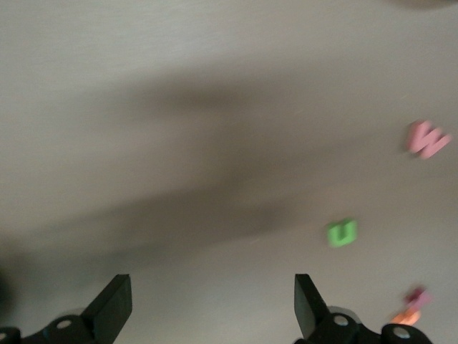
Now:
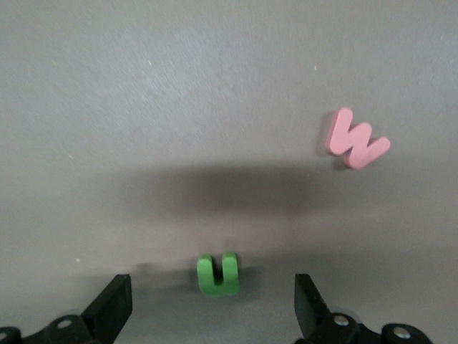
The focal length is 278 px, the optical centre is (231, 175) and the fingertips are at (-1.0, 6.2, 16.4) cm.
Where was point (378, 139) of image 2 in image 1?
[444, 136]
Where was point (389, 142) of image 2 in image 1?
[451, 136]
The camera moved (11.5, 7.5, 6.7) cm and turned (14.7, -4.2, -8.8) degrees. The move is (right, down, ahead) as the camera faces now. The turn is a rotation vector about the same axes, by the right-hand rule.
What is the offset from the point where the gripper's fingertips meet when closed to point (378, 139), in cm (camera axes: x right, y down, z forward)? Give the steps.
Same point in image 1: (444, 136)
Lens distortion: small
With the camera's turn undone = (444, 136) rotated by (-14.7, 4.2, 8.8) degrees = (479, 245)
Parallax in y = 245 - 139 = 106 px
Pixels from centre = 245 - 175 = 70 px
Depth = (focal length * move down - pixels from centre * move ahead) / parallax = (278 * 7.5 - 70 * 6.7) / 106 = (2085 - 469) / 106 = 1616 / 106 = 15.2 cm
Right of the camera = (x - centre x) * depth / focal length = (378 - 231) * 15.2 / 278 = 8.0 cm
Down from the camera = (y - centre y) * depth / focal length = (139 - 175) * 15.2 / 278 = -2.0 cm
Offset = (right, down, depth) - fingertips = (8.0, -2.0, 15.2) - (-1.0, 6.2, 16.4) = (9.0, -8.2, -1.2) cm
If I closed now, would that point be between the fingertips? no
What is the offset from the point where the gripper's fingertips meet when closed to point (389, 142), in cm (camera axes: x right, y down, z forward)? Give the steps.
Same point in image 1: (451, 136)
Lens distortion: small
With the camera's turn undone = (451, 136) rotated by (-14.7, 4.2, 8.8) degrees = (488, 246)
Parallax in y = 246 - 142 = 104 px
Pixels from centre = 246 - 175 = 71 px
Depth = (focal length * move down - pixels from centre * move ahead) / parallax = (278 * 7.5 - 71 * 6.7) / 104 = (2085 - 475.7) / 104 = 1609.3 / 104 = 15.5 cm
Right of the camera ~ 9.0 cm
Down from the camera ~ -1.8 cm
Offset = (right, down, depth) - fingertips = (9.0, -1.8, 15.5) - (-1.0, 6.2, 16.4) = (10.0, -8.0, -0.9) cm
If I closed now, would that point be between the fingertips? no
